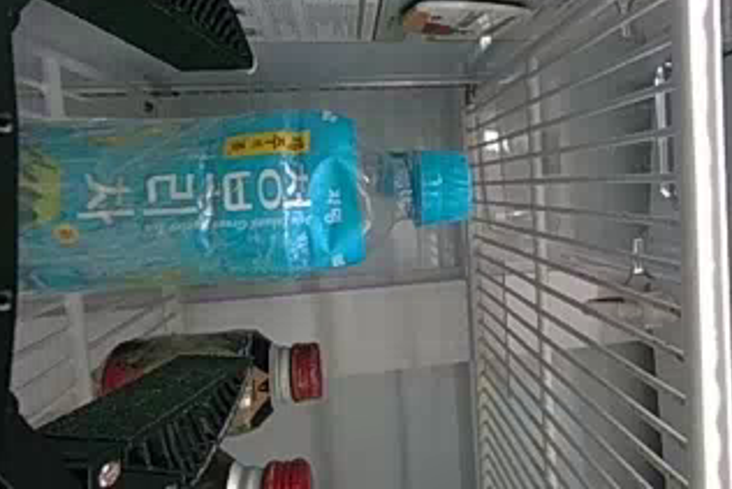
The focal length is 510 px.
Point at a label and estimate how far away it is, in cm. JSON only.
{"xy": [163, 202], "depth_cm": 16.5}
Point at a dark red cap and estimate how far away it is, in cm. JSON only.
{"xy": [306, 353], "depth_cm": 33.3}
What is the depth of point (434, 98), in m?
0.488
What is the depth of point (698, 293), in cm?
16.9
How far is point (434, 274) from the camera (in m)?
0.508
